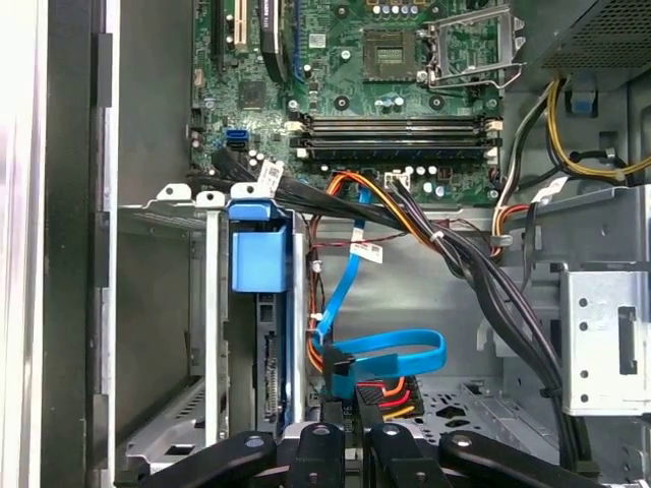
Relative to the camera, is pixel (625, 96) farther off than the disk located at (272, 361)? (yes/no)
=> yes
How far from pixel (578, 366) is the disk located at (272, 361) in mm?
=> 131
Which is closer to the camera if you compare pixel (578, 366) and pixel (567, 263)?
=> pixel (578, 366)
Where along the depth axis is pixel (149, 297), counting from the camera in mm?
=> 248
Camera distance of pixel (629, 436) in mm?
=> 178
Which object, pixel (408, 132) or pixel (624, 392), has more distance to the camera?
=> pixel (408, 132)
